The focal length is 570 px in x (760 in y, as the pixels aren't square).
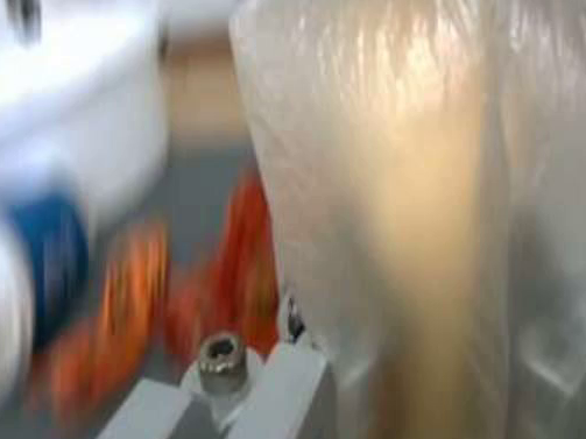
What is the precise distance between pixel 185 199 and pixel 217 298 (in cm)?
18.6

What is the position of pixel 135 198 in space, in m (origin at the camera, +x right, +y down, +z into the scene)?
(-0.148, -0.016, 0.566)

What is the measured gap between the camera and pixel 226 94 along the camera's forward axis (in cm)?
72.8

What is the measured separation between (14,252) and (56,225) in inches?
2.95

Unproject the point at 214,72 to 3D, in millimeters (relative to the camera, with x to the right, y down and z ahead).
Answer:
(-103, -151, 778)

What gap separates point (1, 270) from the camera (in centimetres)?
35.8

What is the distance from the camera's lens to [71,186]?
0.486m

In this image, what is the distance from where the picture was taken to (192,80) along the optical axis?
0.800 meters

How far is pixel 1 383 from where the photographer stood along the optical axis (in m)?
0.357

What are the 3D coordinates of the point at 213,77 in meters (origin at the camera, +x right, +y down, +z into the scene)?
(-0.105, -0.146, 0.779)

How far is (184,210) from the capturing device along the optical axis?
0.527 m

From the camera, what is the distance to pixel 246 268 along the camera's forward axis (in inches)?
15.24

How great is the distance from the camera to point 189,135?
66.4cm

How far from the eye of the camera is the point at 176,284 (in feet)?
1.445
